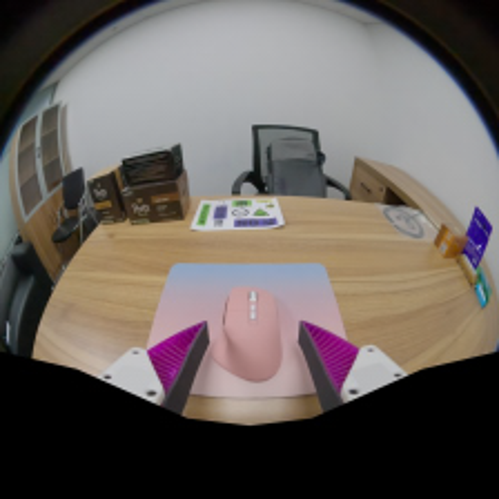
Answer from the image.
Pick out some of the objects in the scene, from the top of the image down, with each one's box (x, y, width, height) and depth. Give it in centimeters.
- black chair: [232, 125, 120, 75]; 104.4 cm
- wooden cabinet: [350, 158, 67, 49]; 98.5 cm
- brown cardboard box: [87, 167, 40, 56]; 37.5 cm
- brown cardboard box: [123, 169, 66, 56]; 40.0 cm
- printed paper sheet: [192, 198, 93, 34]; 44.9 cm
- pink and blue mousepad: [147, 263, 198, 136]; 27.4 cm
- pink computer mouse: [212, 287, 71, 94]; 18.3 cm

